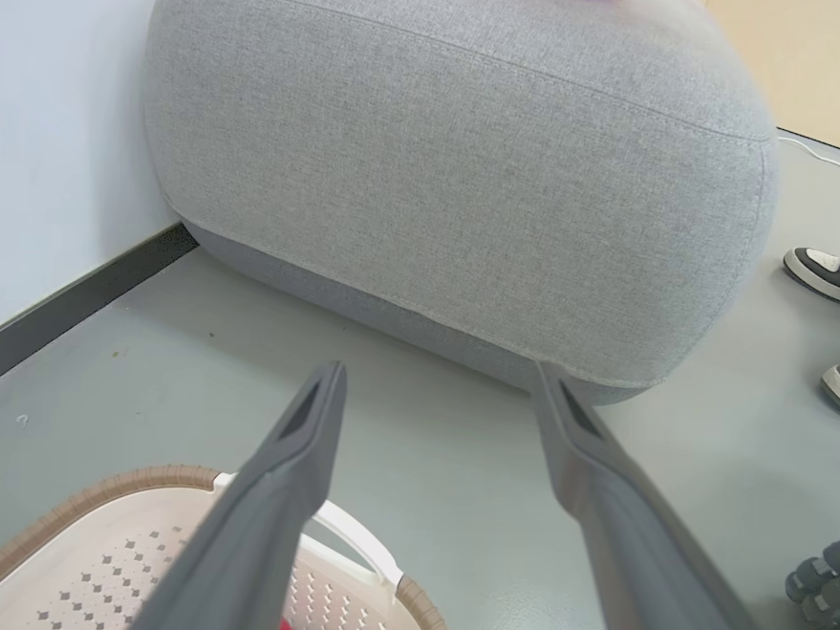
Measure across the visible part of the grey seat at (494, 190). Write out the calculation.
Physical span ~ 53.5 cm
Endpoints: (163, 190), (775, 190)
Span in pixels = 775 - 163 = 612 px
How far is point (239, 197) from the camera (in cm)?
42.9
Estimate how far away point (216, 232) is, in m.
0.476
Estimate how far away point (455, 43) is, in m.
0.317
